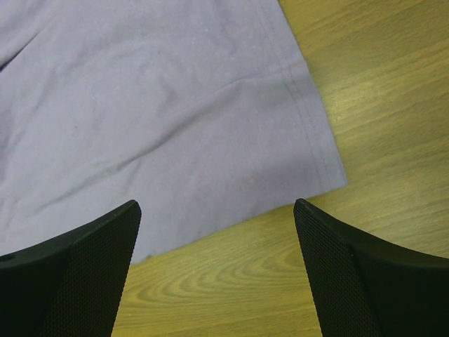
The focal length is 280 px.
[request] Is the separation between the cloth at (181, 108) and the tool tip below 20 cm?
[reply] Yes
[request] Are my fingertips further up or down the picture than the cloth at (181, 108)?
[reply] Down
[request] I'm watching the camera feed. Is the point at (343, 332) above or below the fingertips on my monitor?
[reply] Below
